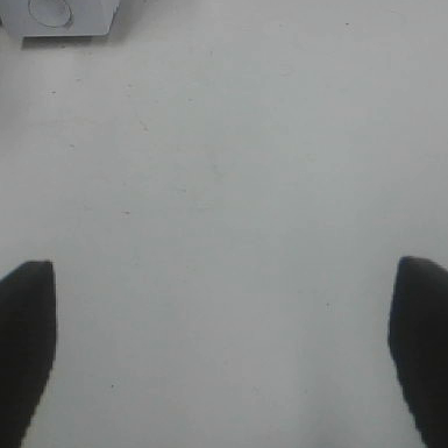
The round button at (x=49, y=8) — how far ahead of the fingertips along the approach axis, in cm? 41.1
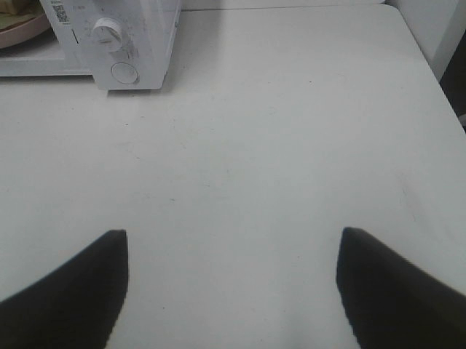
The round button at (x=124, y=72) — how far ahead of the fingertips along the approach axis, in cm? 41.1
